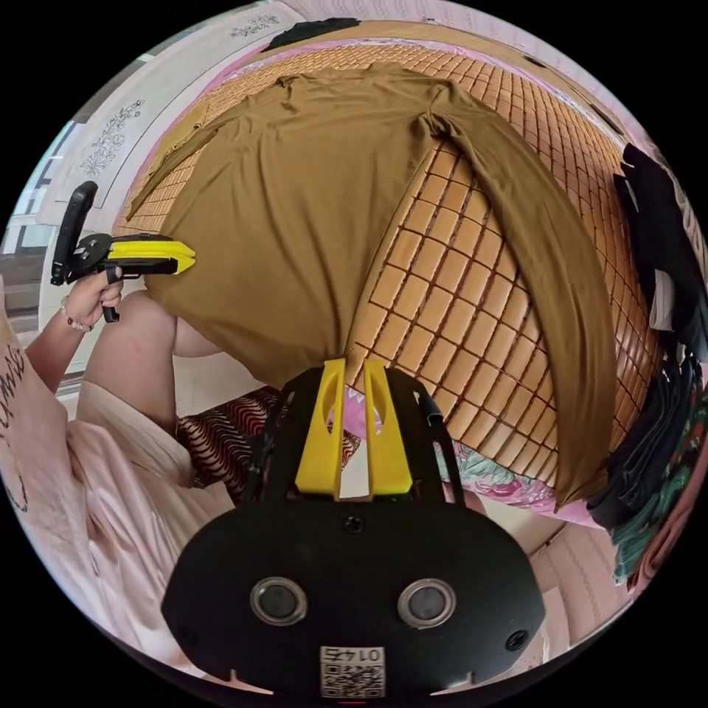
Pixel (367, 283) has a depth from the camera of 16.9 cm.
The direct distance between pixel (518, 233) and pixel (462, 310) works out to 9.6 cm.
For pixel (462, 310) versus pixel (470, 483), closer to the camera is pixel (462, 310).
